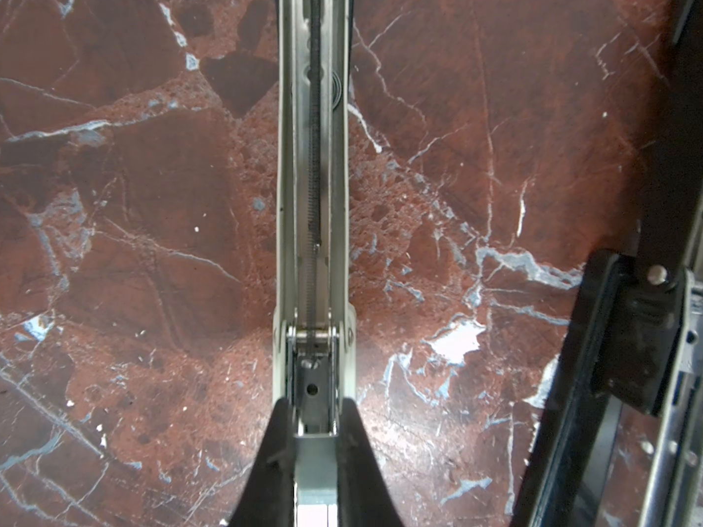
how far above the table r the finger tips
42 millimeters.
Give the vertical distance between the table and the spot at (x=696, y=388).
27 millimeters.
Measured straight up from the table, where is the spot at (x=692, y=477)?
31 millimeters.
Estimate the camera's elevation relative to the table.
134 millimeters.
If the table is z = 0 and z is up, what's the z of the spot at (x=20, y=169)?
0 millimeters.
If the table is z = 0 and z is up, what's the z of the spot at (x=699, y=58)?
15 millimeters.
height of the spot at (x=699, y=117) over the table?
19 millimeters.
